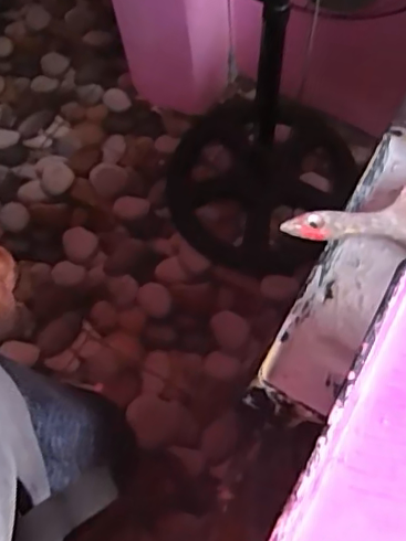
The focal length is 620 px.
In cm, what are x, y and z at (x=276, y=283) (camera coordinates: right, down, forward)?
(16.8, 2.4, 143.1)

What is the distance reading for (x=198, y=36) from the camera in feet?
4.33

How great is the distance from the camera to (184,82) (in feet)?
4.95

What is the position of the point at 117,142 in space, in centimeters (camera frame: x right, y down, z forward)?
(-22.3, -33.6, 160.4)

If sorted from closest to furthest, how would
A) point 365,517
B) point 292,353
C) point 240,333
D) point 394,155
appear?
point 365,517 → point 292,353 → point 394,155 → point 240,333

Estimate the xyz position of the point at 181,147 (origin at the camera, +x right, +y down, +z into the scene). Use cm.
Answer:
(-5.5, -32.1, 158.0)

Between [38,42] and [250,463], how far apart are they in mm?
1589

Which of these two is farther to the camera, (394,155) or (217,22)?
(217,22)

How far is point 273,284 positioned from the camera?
1.43 m

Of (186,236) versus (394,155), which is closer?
(394,155)

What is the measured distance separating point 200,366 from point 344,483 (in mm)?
899

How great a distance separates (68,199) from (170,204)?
0.849ft

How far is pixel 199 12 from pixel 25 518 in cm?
109.1

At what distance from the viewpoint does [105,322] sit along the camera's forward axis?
55.90 inches

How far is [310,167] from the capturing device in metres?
1.56

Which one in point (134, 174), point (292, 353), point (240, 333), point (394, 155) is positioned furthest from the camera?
point (134, 174)

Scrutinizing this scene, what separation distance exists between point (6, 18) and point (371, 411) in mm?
1779

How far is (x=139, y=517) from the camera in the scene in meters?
1.24

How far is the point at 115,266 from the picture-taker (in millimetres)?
1472

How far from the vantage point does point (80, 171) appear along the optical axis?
1585mm

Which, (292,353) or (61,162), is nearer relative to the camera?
(292,353)

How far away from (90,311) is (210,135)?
1.744 ft

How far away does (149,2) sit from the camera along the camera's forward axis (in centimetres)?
131.9
